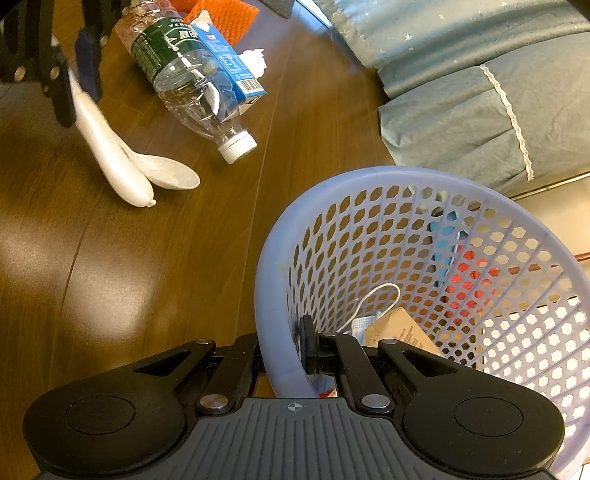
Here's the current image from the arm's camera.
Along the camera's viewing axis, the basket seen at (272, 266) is 118 millimeters out.
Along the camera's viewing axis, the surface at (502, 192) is 616 millimeters out.
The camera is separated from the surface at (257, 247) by 273 millimeters.
